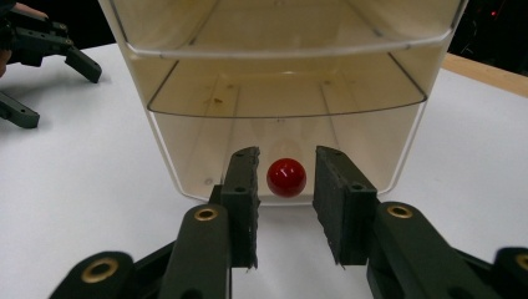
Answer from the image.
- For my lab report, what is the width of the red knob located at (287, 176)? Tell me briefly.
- Approximately 1.4 centimetres.
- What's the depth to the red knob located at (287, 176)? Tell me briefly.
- I'd estimate 9.8 centimetres.
